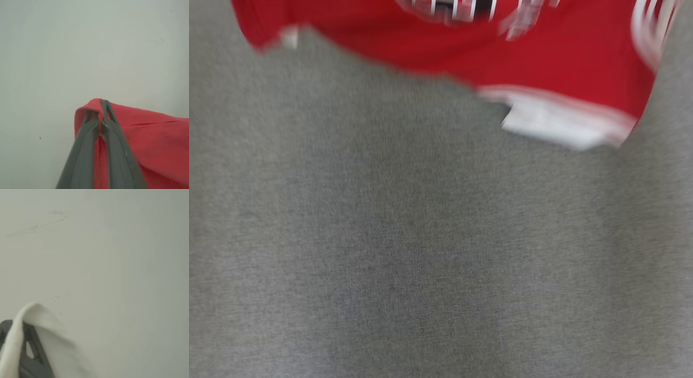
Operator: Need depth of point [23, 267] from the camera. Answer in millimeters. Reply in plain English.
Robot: I'd say 376 mm.
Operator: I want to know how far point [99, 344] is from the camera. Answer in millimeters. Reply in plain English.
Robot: 385 mm or so.
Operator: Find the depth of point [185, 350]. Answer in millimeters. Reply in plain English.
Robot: The camera is 397 mm from point [185, 350].
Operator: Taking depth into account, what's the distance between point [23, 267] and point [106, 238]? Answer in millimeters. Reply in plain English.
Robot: Somewhere around 131 mm.
